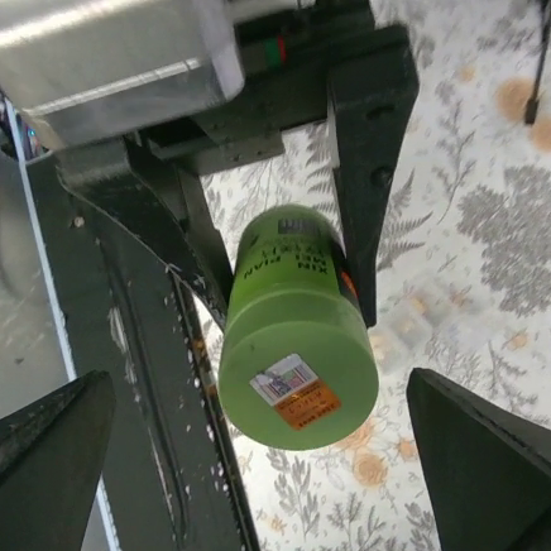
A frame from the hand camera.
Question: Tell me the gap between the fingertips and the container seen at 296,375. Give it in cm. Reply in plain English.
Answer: Approximately 1.9 cm.

